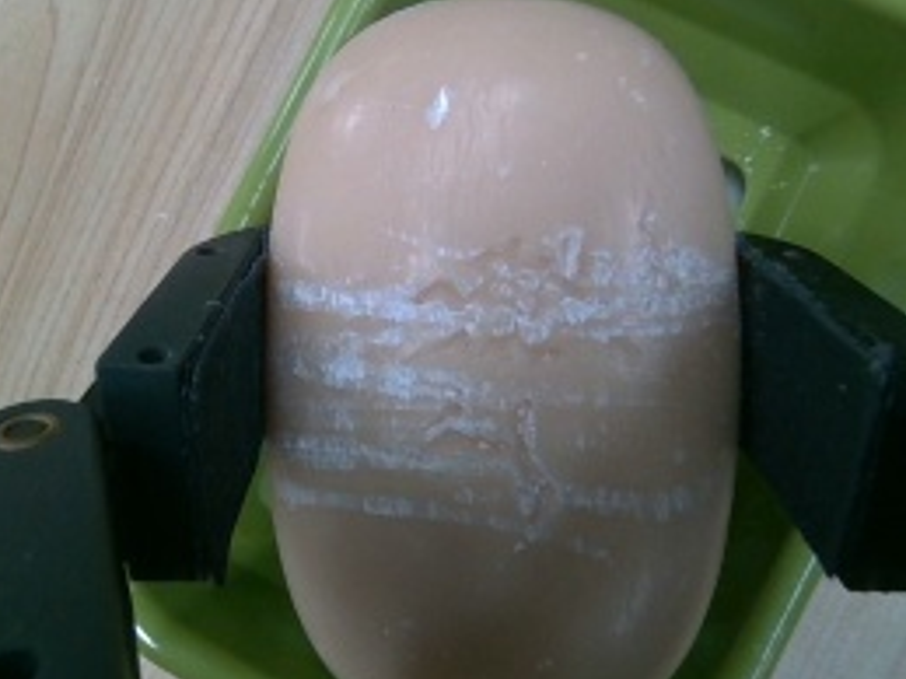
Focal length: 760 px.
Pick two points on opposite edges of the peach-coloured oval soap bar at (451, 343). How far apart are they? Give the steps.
Physical span ≈ 5.0 cm
Edge pixels: (271, 343), (736, 343)
Span in pixels = 736 - 271 = 465 px
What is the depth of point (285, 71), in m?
0.144
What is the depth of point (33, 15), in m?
0.150
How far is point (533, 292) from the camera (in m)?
0.074
